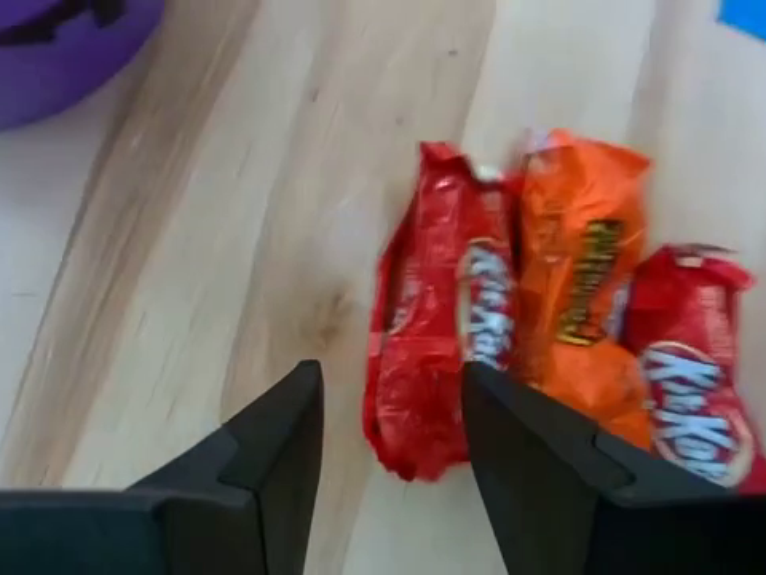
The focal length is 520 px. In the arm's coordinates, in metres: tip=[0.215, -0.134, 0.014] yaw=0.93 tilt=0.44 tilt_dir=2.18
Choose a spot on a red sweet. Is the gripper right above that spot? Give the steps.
Red sweet: pixel (438, 360)
Going straight down, the gripper lands at: (391, 380)
Gap right in the picture ≈ 0.010 m
Gap up in the picture ≈ 0.005 m
Picture right, in the arm's axes = (cos(yaw), sin(yaw)) = (cos(0.93), sin(0.93)) = (0.598, 0.802)
Picture up, in the arm's axes = (-sin(yaw), cos(yaw)) = (-0.802, 0.598)
Move = gap right · picture right + gap up · picture up = 0.010 · (0.598, 0.802) + 0.005 · (-0.802, 0.598) = (0.002, 0.011) m
Goal = tip + move = (0.215, -0.134) + (0.002, 0.011) = (0.217, -0.123) m
Length of the move = √(0.002² + 0.011²) = 0.011 m
Lined up (within 0.02 m)? 0.011 < 0.02, so yes
